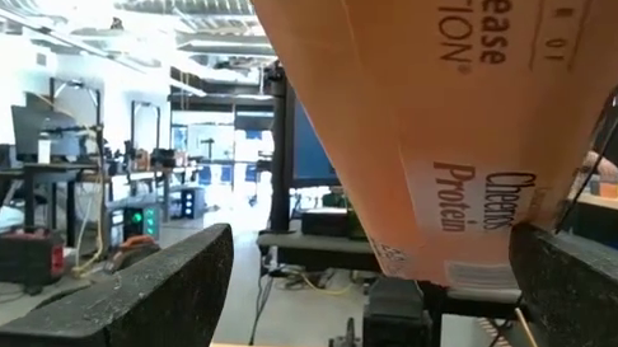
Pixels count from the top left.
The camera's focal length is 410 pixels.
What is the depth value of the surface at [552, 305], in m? 0.09 meters
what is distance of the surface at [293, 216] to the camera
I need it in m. 1.01 meters
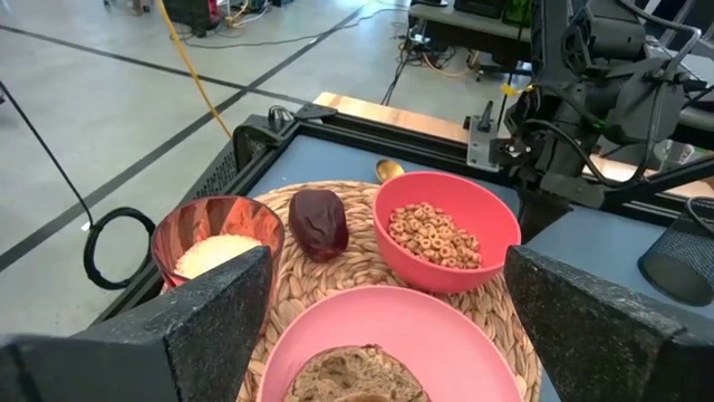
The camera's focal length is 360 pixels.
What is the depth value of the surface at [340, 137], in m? 0.60 meters
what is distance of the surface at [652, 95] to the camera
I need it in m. 0.33 meters
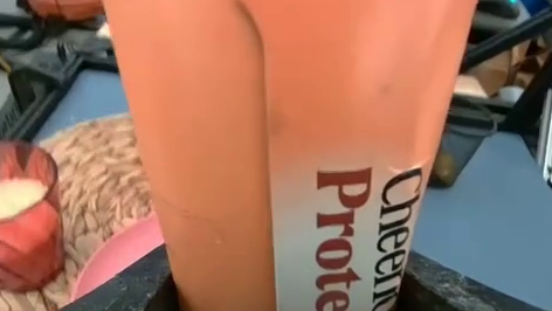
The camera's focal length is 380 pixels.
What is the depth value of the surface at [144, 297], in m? 0.06 meters
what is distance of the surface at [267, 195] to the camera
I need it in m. 0.06 meters
